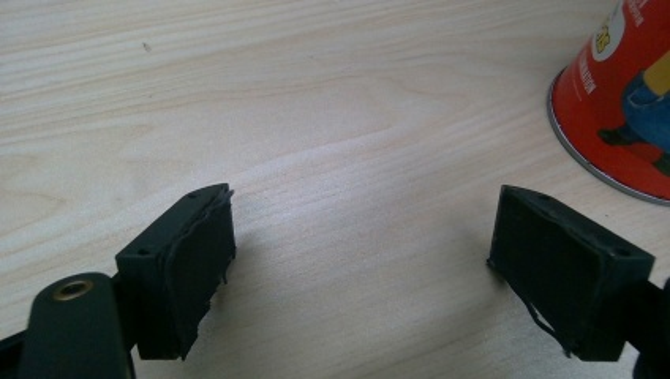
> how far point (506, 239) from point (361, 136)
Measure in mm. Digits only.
60
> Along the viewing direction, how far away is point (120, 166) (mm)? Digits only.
119
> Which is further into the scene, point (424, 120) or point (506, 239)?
point (424, 120)
